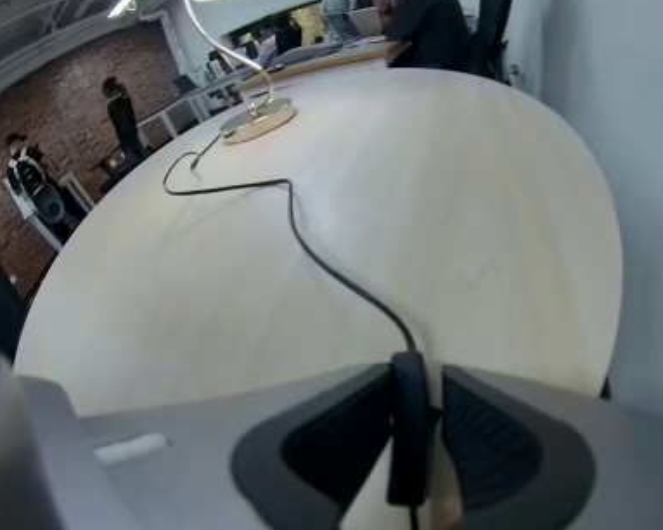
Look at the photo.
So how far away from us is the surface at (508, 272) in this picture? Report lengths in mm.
Approximately 129 mm

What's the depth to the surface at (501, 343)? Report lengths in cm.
Approximately 10.8 cm

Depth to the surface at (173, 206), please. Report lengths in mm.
Approximately 368 mm

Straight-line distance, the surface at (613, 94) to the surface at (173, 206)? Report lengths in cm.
Approximately 101.4 cm

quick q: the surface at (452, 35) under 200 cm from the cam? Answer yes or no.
Yes

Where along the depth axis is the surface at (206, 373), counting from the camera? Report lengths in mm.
Approximately 165 mm

